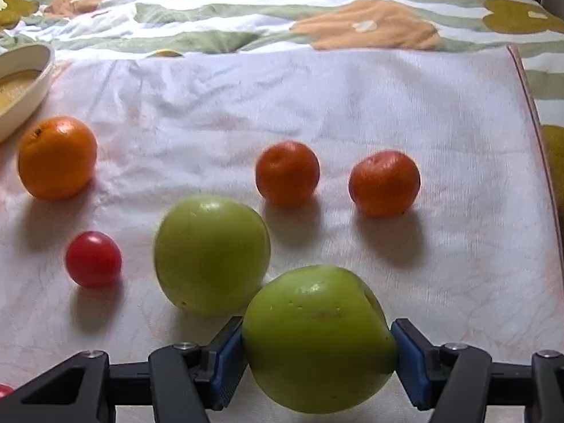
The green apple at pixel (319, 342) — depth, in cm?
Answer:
The depth is 11.4cm.
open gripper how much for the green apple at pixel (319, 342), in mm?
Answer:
That'd be about 43mm.
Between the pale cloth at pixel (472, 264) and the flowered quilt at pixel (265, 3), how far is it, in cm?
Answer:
Around 85.9cm, point to point.
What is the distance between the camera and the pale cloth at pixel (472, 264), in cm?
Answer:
Around 20.7cm.
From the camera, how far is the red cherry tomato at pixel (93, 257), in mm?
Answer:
Somewhere near 199mm.
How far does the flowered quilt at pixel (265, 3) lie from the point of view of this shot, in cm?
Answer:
The camera is 86.4cm from the flowered quilt at pixel (265, 3).
